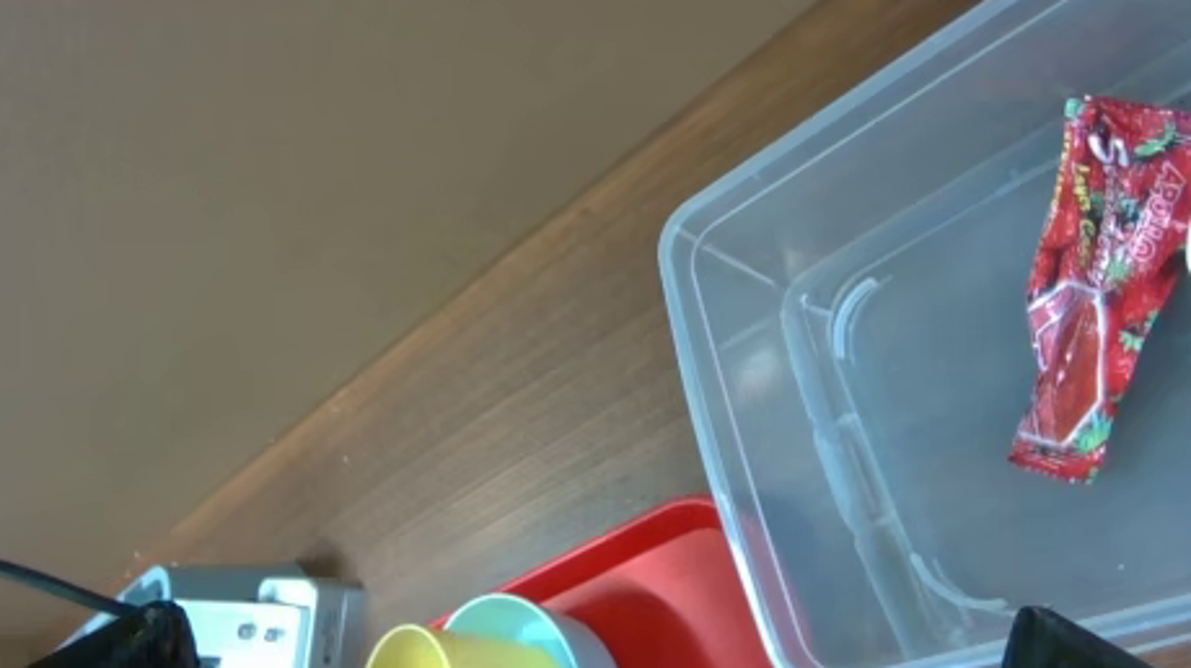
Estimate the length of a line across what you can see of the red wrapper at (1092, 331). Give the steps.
Physical span ~ 13.4 cm
Edges: (1052, 475), (1157, 106)
Span in pixels = sqrt((1157 - 1052)**2 + (475 - 106)**2) = 384 px
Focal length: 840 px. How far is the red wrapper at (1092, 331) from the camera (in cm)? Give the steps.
Depth = focal length * physical span / span in pixels = 840 * 13.4 / 384 = 29.3 cm
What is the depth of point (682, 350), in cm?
31.0
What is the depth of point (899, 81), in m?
0.28
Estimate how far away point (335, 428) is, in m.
0.64
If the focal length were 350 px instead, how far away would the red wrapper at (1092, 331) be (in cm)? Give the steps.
Depth = focal length * physical span / span in pixels = 350 * 13.4 / 384 = 12.2 cm
